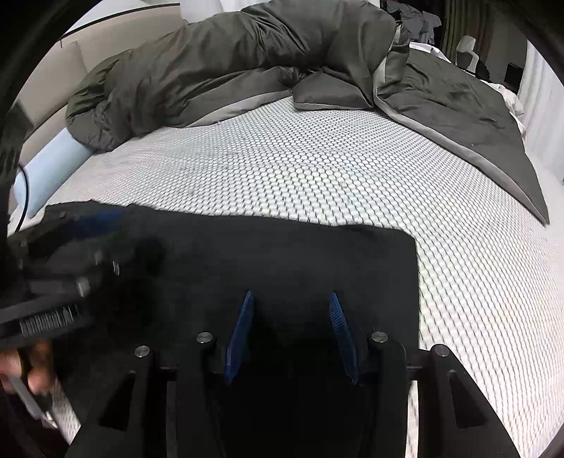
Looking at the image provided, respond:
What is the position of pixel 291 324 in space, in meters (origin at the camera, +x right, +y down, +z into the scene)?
(0.002, 0.048, 0.119)

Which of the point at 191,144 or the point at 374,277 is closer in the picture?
the point at 374,277

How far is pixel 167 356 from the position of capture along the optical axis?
0.059 meters

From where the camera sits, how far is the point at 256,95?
44.7 cm

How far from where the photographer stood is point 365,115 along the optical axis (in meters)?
0.391

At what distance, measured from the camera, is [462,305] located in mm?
158

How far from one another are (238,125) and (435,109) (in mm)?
429

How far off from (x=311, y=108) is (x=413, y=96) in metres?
0.245

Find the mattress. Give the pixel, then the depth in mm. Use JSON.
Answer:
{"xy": [317, 169], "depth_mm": 281}

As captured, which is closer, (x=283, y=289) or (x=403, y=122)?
(x=283, y=289)

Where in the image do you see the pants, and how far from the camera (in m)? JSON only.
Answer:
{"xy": [282, 254], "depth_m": 0.142}

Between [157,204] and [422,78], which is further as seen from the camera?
[422,78]

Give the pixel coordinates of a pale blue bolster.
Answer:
(53, 165)

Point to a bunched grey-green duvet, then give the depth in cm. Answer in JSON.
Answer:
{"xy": [229, 63], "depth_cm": 40.1}

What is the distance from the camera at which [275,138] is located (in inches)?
13.38

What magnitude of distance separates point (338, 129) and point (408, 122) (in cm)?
15.9

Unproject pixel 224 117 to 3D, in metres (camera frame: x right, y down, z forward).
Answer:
(-0.147, -0.280, 0.424)

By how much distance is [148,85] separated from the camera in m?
0.350

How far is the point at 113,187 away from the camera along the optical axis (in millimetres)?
316

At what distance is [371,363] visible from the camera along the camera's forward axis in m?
0.060

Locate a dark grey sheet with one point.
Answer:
(458, 99)

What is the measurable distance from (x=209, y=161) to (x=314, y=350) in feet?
1.012
